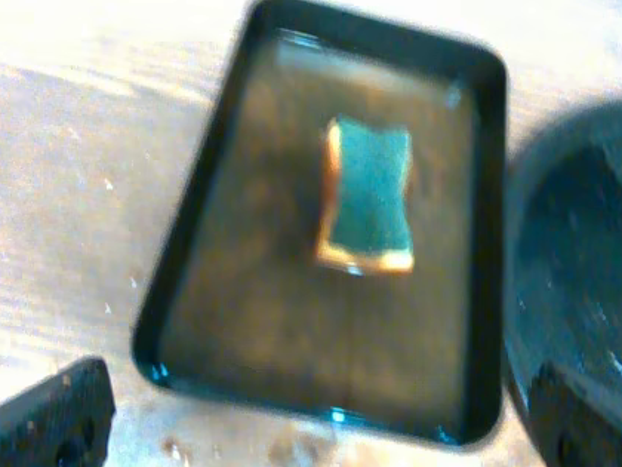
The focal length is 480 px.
**How far should the hand move laterally to line up with the small dark rectangular tray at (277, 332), in cm?**
left 2.5

**What is the forward (approach-axis) distance from the jaw tips to the small dark rectangular tray, in cm? Digits only.**
14.4

